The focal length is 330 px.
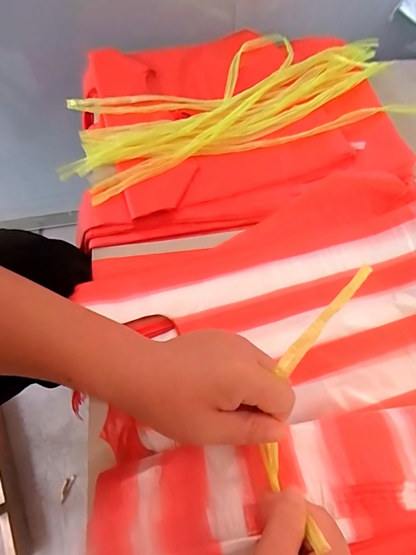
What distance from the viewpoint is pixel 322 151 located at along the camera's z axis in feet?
1.611

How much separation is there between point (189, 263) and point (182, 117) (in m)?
0.265

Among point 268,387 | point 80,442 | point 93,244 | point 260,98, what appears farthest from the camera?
point 80,442

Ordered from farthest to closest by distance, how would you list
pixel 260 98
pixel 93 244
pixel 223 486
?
pixel 260 98 > pixel 93 244 > pixel 223 486

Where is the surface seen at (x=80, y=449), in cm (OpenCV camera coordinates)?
(-27.6, 37.2, 69.9)

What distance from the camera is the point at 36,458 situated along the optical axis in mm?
695

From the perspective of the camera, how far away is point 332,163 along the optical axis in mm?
484

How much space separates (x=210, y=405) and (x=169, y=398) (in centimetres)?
2.8

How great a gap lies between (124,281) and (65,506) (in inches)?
22.69

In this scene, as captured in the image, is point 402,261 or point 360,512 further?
point 402,261

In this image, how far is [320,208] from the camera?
44.4 cm

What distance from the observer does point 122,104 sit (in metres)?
0.523

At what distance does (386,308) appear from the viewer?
1.150 feet

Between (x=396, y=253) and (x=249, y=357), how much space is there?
0.831 feet

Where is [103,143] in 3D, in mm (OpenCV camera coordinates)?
(-148, -190, 476)

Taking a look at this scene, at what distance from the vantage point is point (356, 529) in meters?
0.245

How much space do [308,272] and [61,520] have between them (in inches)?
27.68

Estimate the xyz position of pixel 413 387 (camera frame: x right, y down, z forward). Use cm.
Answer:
(20.8, 11.2, 32.0)

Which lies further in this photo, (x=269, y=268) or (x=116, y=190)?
(x=116, y=190)

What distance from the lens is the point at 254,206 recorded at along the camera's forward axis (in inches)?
17.97

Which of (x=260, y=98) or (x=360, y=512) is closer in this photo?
(x=360, y=512)

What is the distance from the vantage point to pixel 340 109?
541mm

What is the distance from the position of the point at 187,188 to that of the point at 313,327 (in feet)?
0.974
